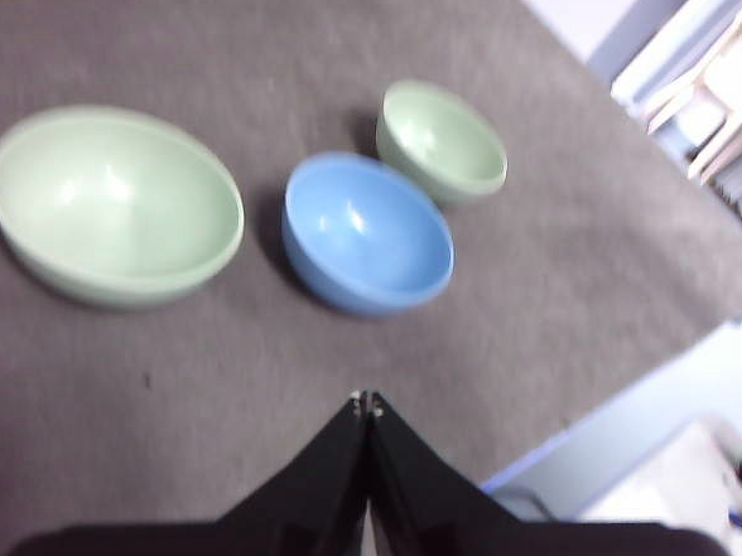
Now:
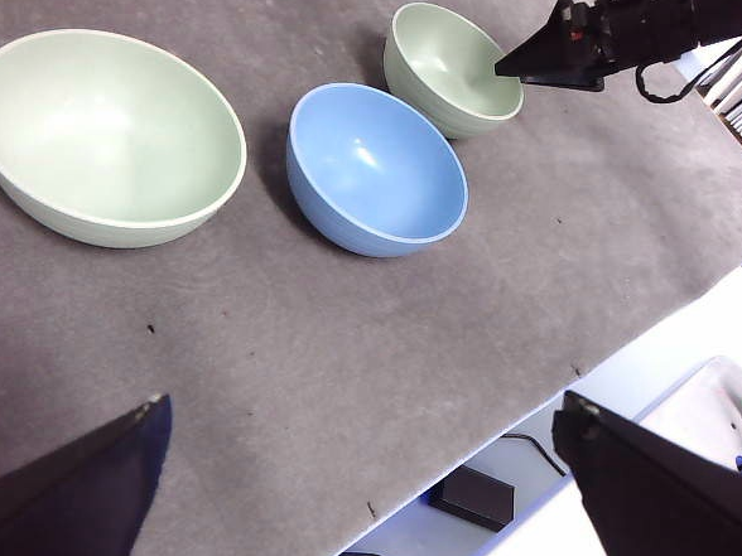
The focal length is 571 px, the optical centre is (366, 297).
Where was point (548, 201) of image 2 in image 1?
[534, 262]
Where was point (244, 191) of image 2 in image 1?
[242, 254]
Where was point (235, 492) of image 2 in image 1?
hidden
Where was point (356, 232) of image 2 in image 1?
[345, 290]
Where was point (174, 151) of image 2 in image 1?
[176, 217]
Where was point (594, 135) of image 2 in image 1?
[578, 201]
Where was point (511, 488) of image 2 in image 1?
hidden
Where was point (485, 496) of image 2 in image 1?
hidden
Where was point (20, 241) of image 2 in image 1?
[28, 299]
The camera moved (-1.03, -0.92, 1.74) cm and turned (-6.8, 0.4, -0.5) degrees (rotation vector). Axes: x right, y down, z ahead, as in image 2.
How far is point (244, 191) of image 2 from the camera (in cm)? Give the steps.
In image 1: (242, 254)
Lens distortion: small
Without the rotation = (242, 254) rotated by (6.8, -0.4, 0.5) degrees = (236, 184)
Shift in x = 236 - 244 = -8 px, too small to triangulate
Depth ≈ 40.1 cm
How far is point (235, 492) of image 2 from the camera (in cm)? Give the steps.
In image 1: hidden, so can't triangulate
Depth ≈ 29.8 cm
